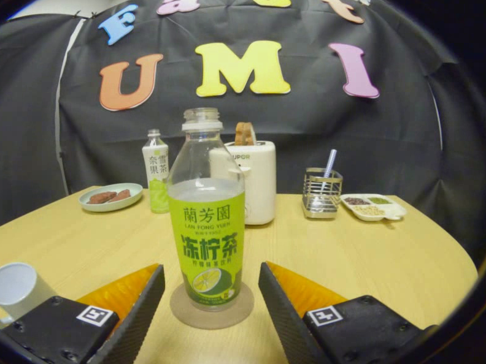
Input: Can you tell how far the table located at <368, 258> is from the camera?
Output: 10.3 inches.
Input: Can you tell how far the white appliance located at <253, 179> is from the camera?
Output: 14.4 inches.
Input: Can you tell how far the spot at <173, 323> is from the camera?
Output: 5.8 inches.
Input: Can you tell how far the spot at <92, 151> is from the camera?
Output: 26.1 inches.
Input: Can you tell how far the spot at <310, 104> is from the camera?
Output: 23.1 inches.
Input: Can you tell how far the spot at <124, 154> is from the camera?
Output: 26.1 inches.
